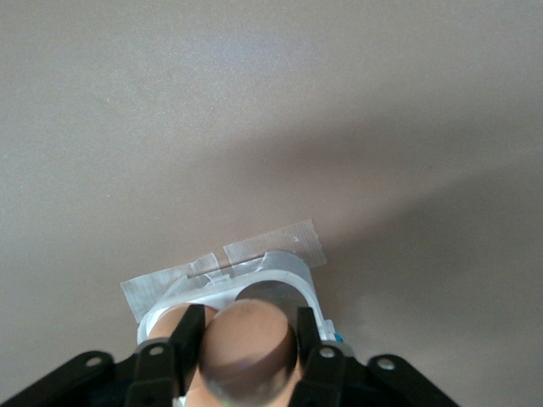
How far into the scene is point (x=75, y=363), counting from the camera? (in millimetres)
It's about 106 millimetres away.
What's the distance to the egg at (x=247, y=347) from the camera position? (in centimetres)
It's 12.7 centimetres away.
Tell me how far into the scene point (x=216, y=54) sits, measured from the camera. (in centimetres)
Maybe 17.5 centimetres.
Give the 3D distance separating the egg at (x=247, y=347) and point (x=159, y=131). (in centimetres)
12.7 centimetres
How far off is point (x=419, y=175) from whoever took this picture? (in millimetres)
Point (x=419, y=175) sits about 185 millimetres away.
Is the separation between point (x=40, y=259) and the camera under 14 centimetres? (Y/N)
N
